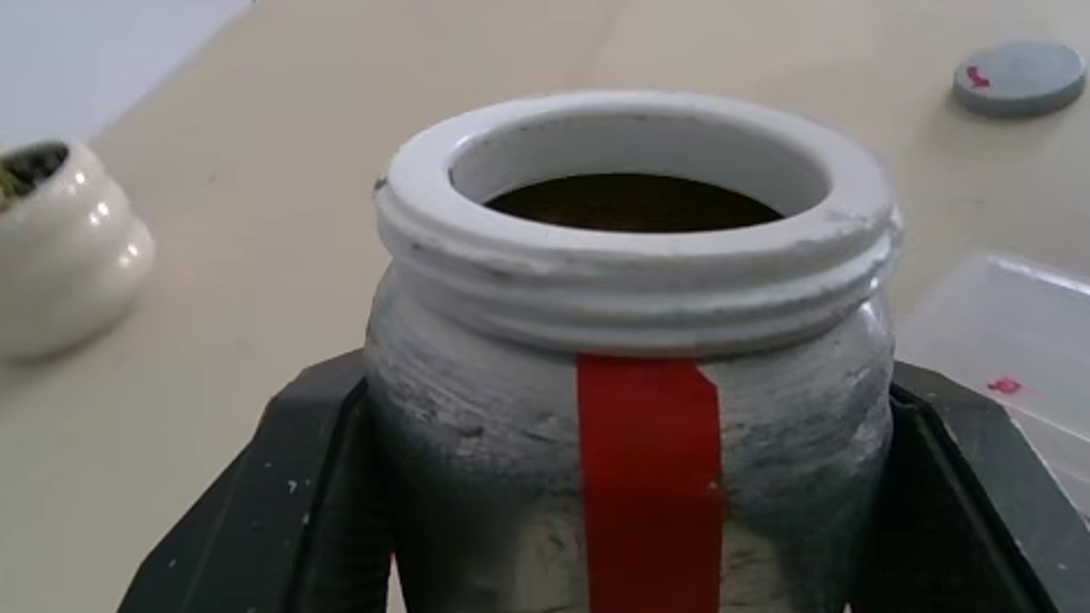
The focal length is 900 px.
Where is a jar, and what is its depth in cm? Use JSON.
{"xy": [631, 346], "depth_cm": 6.3}
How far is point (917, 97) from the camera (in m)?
0.403
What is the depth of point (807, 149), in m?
0.078
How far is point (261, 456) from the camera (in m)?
0.072
